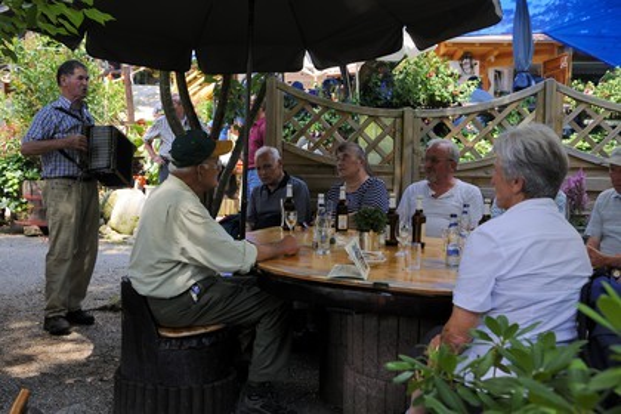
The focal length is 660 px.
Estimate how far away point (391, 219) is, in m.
3.305
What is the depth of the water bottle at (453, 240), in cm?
280.4
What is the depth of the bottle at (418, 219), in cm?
332.0
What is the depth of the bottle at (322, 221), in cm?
303.4
